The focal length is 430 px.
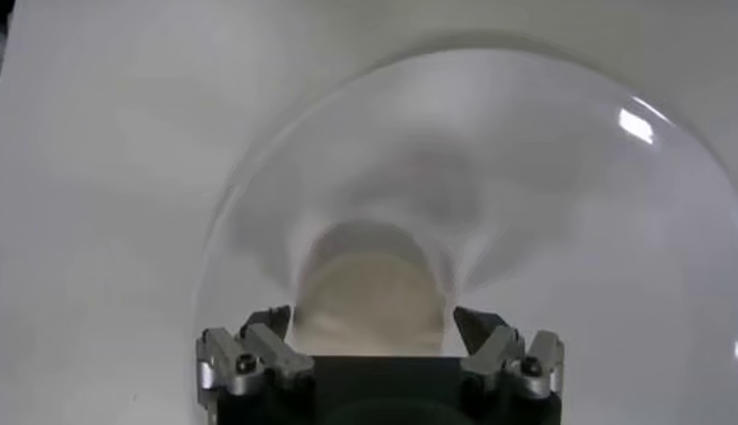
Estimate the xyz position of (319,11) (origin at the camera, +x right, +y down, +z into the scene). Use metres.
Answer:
(-0.030, -0.121, 0.257)

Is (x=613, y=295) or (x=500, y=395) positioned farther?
(x=613, y=295)

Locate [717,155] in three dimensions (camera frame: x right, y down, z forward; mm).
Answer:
(210, -34, 266)

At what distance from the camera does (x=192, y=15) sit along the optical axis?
0.829ft

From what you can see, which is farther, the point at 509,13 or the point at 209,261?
the point at 509,13

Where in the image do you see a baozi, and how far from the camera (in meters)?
(369, 301), 0.247 meters

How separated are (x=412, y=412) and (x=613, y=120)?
20.0 centimetres

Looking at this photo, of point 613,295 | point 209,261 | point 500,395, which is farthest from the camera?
point 613,295

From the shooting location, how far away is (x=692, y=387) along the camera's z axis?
25.5cm

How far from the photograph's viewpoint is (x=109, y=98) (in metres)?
0.25

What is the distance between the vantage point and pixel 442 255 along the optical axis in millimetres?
250

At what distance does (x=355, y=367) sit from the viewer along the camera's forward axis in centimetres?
15.9

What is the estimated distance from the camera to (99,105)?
24.7 centimetres

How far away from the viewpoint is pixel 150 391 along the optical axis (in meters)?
0.24

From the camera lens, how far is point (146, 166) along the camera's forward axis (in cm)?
24.8

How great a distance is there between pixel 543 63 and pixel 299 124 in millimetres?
136

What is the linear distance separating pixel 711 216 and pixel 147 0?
352 mm
